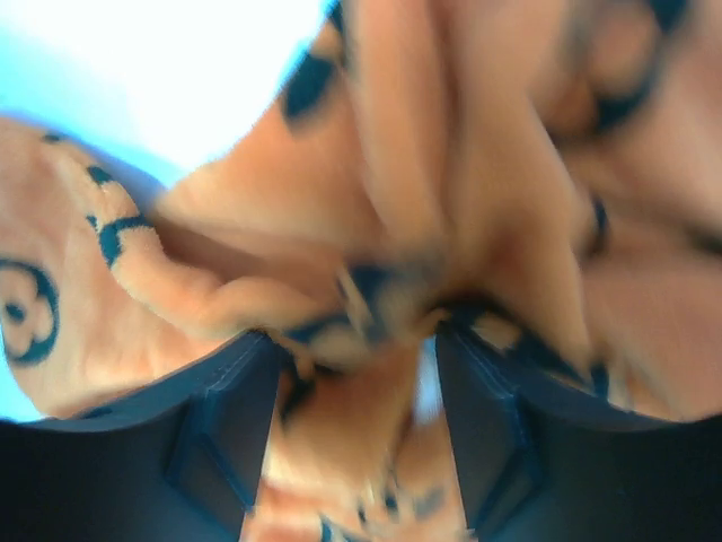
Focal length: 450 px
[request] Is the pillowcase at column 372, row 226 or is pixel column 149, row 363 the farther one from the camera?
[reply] Pixel column 149, row 363.
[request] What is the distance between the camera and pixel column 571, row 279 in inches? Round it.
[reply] About 5 in.
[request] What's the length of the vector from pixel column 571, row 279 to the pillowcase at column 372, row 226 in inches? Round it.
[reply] About 2 in.
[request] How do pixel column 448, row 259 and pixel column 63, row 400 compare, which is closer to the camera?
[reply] Pixel column 448, row 259.
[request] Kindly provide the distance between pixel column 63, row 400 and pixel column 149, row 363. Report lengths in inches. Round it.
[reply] About 2 in.
